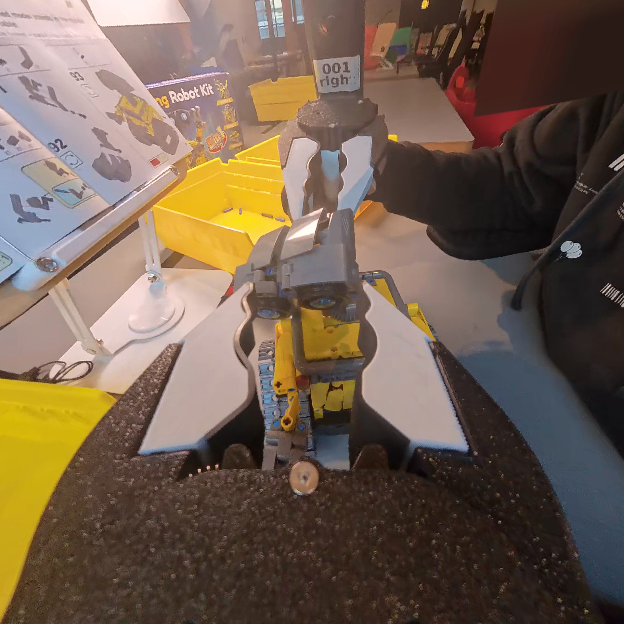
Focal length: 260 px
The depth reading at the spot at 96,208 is 8.9 inches.
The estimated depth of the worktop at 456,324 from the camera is 12.9 inches.
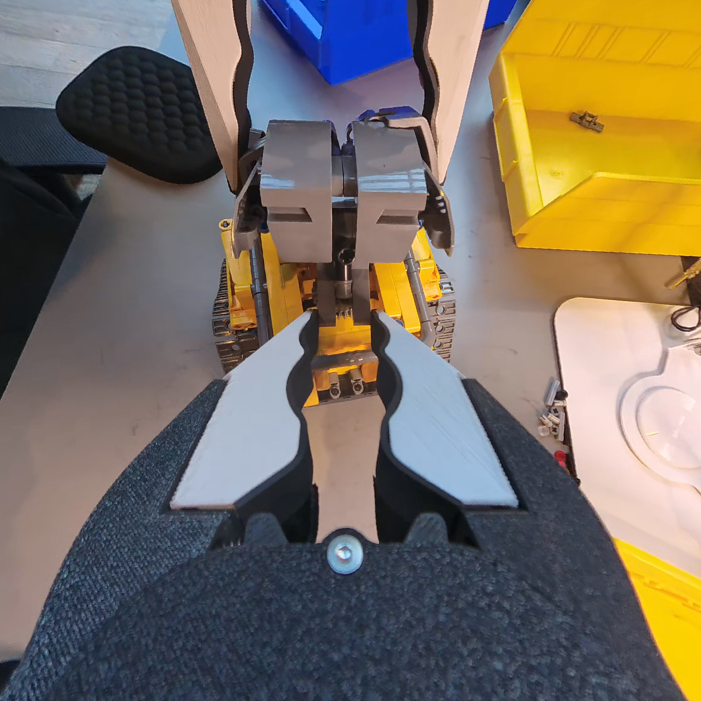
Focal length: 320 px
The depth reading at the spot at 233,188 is 5.7 inches.
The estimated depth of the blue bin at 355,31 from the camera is 12.4 inches.
